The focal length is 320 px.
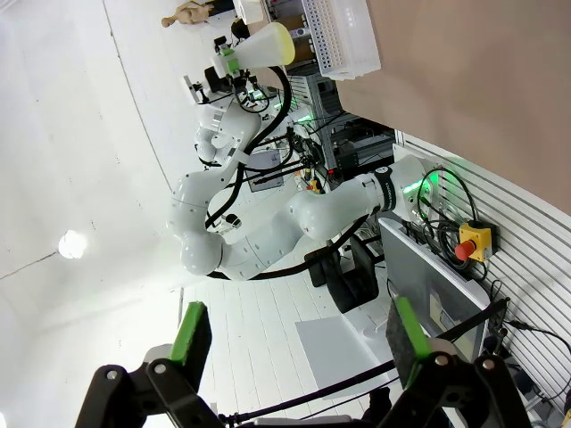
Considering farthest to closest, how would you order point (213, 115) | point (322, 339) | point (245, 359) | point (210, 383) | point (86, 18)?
point (86, 18), point (245, 359), point (210, 383), point (322, 339), point (213, 115)

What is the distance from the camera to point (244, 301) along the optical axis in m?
3.201

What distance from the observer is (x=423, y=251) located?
935 millimetres

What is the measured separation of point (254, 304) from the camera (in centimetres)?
313.0

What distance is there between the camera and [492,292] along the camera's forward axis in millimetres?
689

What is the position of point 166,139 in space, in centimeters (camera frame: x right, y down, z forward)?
(-182.4, -119.3, 453.1)

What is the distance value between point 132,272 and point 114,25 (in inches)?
146.34

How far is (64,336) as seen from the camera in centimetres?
324.4

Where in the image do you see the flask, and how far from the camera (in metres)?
(260, 46), 0.597 metres

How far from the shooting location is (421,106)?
0.552 m

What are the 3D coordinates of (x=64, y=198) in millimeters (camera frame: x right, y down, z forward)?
(-3449, -313, 4155)

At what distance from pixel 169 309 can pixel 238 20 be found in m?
3.038

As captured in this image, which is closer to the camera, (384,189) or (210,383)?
(384,189)

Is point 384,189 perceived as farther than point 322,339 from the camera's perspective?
No

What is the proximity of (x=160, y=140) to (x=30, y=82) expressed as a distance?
241.2cm

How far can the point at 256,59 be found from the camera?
2.033 ft

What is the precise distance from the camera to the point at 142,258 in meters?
4.562

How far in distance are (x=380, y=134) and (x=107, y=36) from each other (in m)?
4.230
